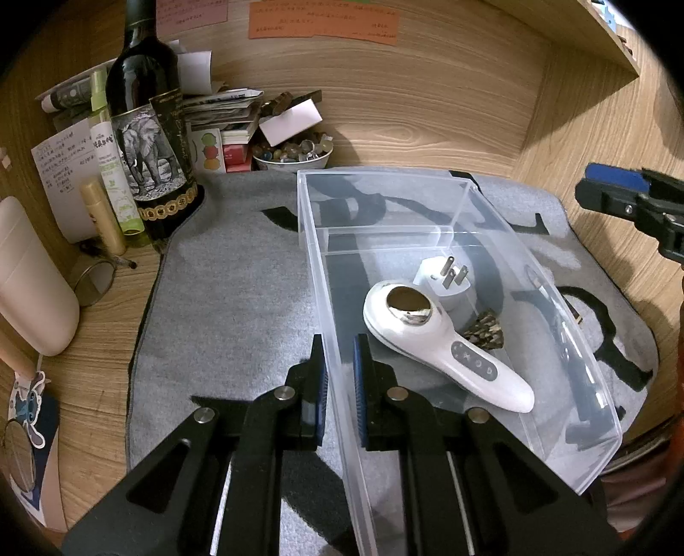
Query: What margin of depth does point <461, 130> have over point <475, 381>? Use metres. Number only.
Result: 0.238
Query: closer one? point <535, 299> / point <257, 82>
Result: point <535, 299>
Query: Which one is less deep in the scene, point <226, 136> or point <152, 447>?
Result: point <152, 447>
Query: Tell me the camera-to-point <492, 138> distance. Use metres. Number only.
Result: 0.400
